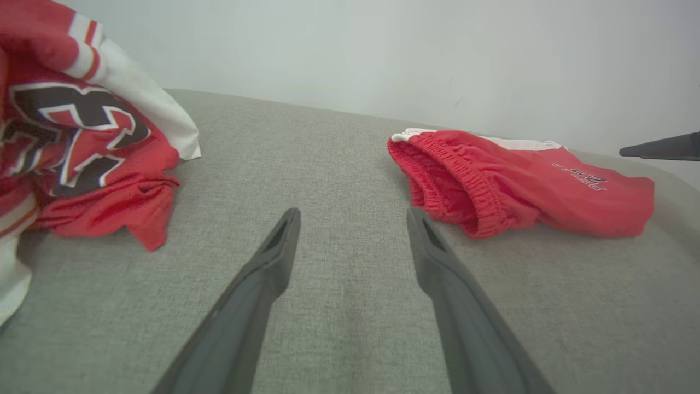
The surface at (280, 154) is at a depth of 26.2 centimetres.
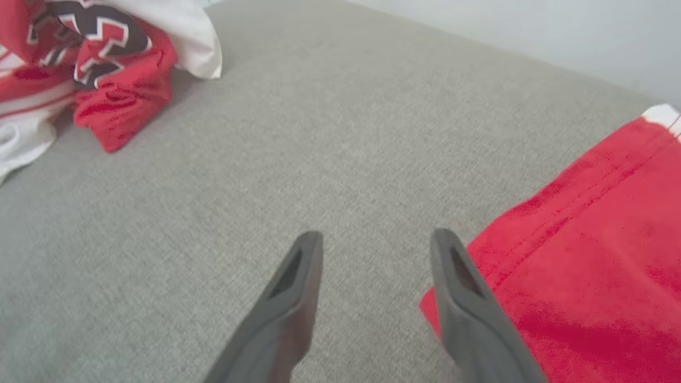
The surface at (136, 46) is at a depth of 31.9 centimetres.
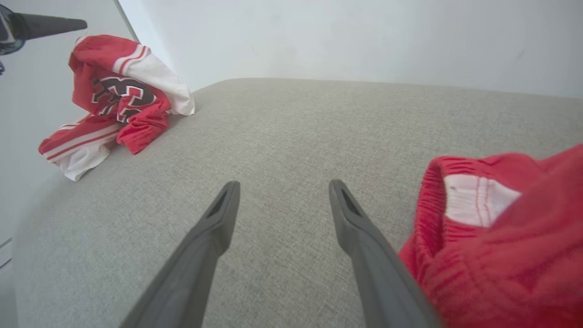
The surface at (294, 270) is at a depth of 12.5 centimetres.
